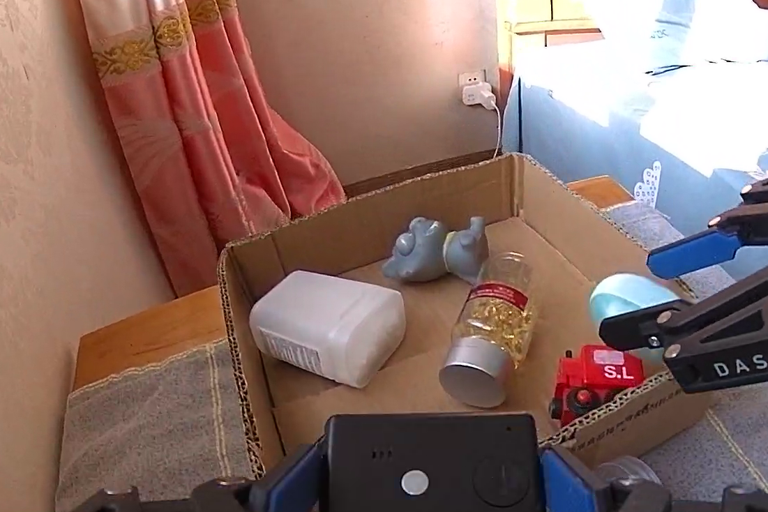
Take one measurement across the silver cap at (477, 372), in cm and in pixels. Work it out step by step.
Physical size ≈ 3.4 cm
Endpoints: (444, 362), (505, 381)
Apparent size = sqrt((505 - 444)^2 + (381 - 362)^2) = 64 px
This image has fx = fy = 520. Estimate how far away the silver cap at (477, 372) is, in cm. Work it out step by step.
Distance from the camera = focal length * physical size / apparent size = 520 * 3.4 / 64 = 27.6 cm
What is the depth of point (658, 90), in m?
0.969
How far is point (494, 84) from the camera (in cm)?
141.9
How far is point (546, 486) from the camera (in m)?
0.138
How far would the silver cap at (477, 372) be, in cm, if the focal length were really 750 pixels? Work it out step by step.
Distance from the camera = focal length * physical size / apparent size = 750 * 3.4 / 64 = 39.8 cm
